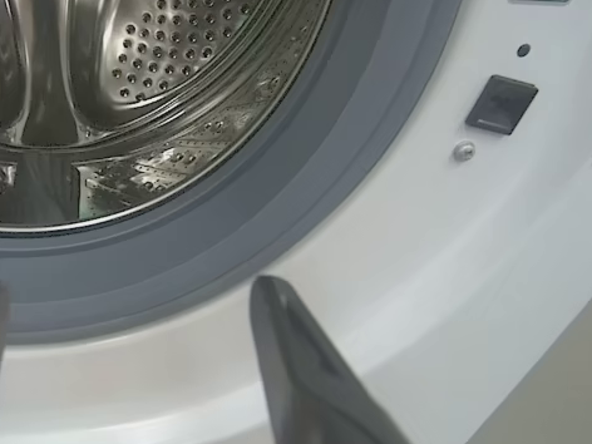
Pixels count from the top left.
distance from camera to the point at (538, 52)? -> 27.3 centimetres, roughly.
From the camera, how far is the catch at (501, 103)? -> It's roughly 28.1 centimetres from the lens.
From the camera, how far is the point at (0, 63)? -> 54.5 centimetres from the camera.
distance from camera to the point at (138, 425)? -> The point at (138, 425) sits about 32.6 centimetres away.
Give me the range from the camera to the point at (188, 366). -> 32.0 centimetres, roughly.
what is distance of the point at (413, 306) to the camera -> Approximately 32.4 centimetres.
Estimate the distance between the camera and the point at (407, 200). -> Looks like 29.8 centimetres.
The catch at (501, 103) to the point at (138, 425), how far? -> They're about 23.5 centimetres apart.
